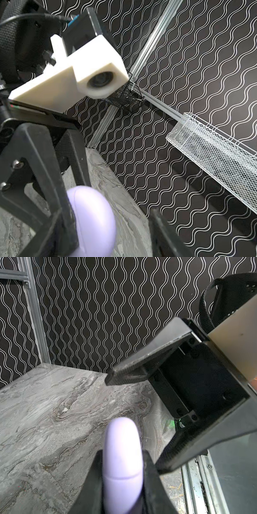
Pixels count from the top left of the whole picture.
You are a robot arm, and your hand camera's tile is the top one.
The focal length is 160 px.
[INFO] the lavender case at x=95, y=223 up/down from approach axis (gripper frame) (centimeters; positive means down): 0.9
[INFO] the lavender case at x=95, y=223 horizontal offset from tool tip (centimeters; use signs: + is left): 0.5
